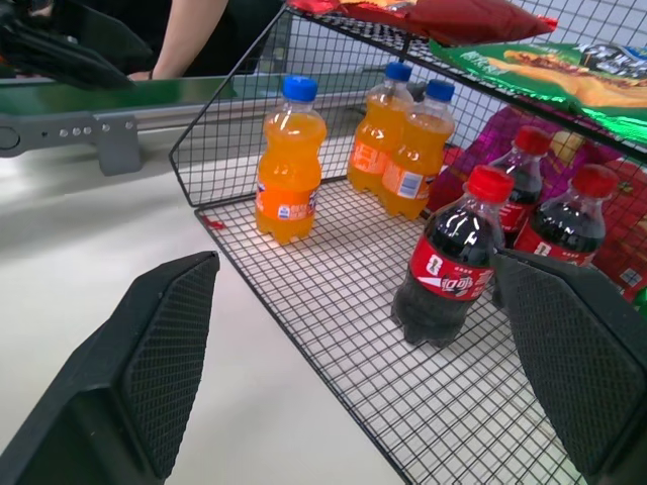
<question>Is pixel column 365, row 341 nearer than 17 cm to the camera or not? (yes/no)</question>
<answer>No</answer>
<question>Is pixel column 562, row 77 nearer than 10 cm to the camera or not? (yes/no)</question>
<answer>No</answer>
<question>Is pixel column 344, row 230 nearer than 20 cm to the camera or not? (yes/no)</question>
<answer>No</answer>
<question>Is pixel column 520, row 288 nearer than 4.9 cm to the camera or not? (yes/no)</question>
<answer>No</answer>
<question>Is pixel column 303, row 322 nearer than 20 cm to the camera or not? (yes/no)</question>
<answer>No</answer>
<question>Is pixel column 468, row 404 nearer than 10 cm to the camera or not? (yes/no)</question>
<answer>No</answer>
